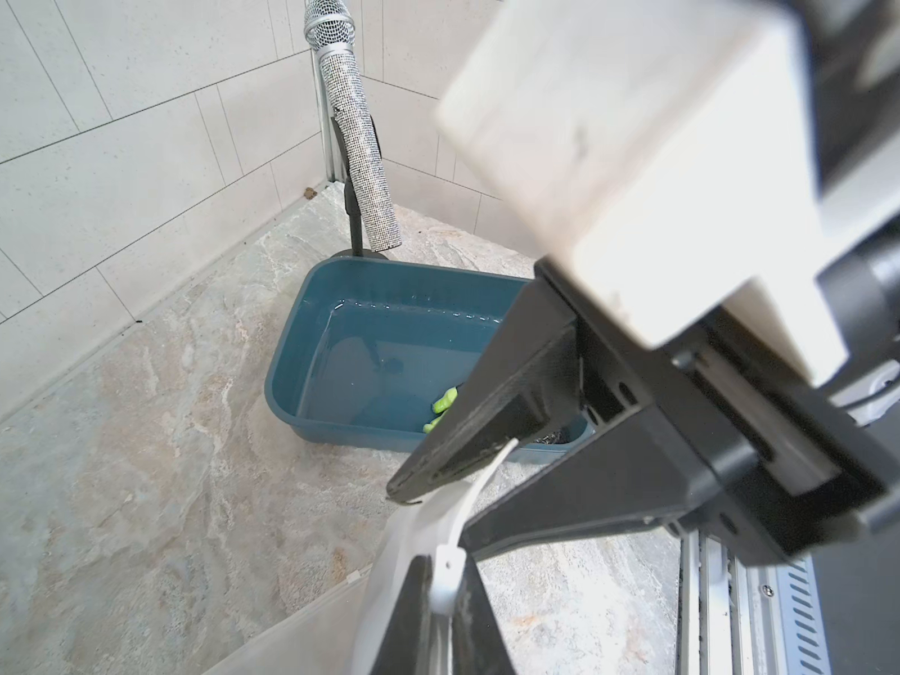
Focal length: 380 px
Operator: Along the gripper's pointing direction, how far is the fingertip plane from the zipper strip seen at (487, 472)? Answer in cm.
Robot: 2.4
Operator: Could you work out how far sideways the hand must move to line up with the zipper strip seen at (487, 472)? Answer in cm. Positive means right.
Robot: 1.2
